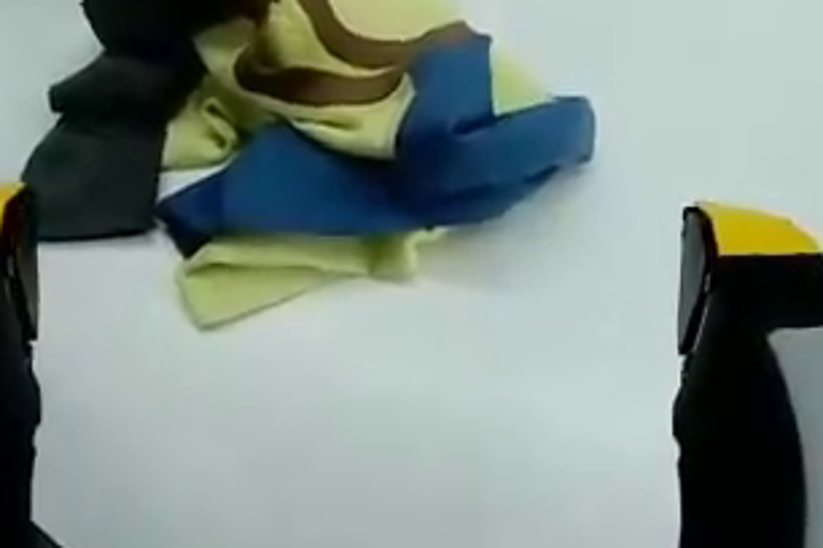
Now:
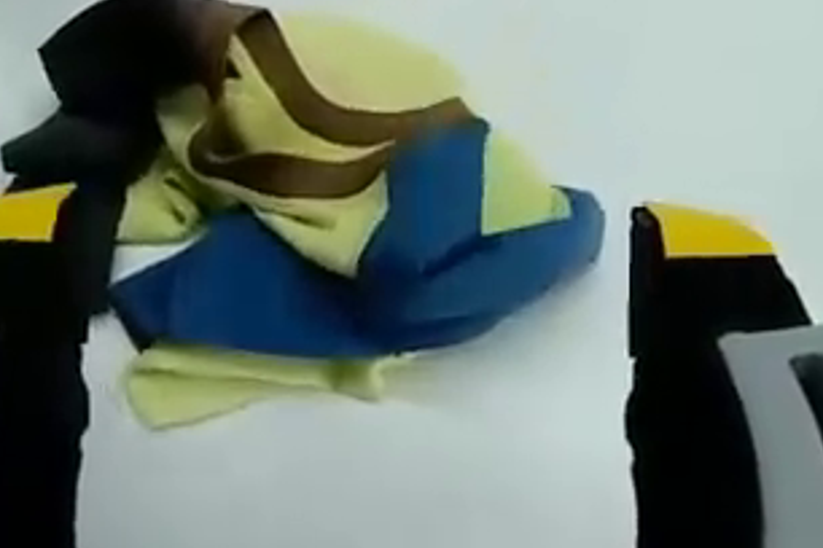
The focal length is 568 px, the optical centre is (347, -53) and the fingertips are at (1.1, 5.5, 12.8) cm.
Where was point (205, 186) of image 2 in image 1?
[246, 105]
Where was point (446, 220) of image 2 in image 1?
[463, 106]
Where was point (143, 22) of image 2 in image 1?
out of view
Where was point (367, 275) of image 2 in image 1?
[401, 153]
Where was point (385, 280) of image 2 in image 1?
[418, 157]
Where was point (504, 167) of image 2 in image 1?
[507, 69]
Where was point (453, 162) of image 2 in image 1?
[464, 66]
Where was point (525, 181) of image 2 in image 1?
[526, 81]
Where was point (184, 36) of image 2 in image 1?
out of view
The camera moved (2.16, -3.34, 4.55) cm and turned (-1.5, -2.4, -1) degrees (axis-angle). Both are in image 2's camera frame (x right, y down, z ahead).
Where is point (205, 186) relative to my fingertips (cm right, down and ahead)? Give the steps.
In image 1: (246, 105)
Lens distortion: too large to triangulate
Estimated depth ≈ 23.3 cm
Right of the camera ≈ -6.4 cm
Down from the camera ≈ 10.7 cm
Offset = (right, down, depth) − fingertips = (-6.4, 10.7, 23.3) − (1.1, 5.5, 12.8) = (-7.5, 5.2, 10.5) cm
Would closing now pinch that exact spot? no
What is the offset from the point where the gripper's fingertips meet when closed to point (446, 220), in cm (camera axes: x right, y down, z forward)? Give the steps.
In image 1: (463, 106)
Lens distortion: too large to triangulate
Estimated depth ≈ 16.4 cm
Right of the camera ≈ 3.1 cm
Down from the camera ≈ 8.7 cm
Offset = (right, down, depth) − fingertips = (3.1, 8.7, 16.4) − (1.1, 5.5, 12.8) = (2.0, 3.2, 3.6) cm
Would closing now pinch that exact spot? no
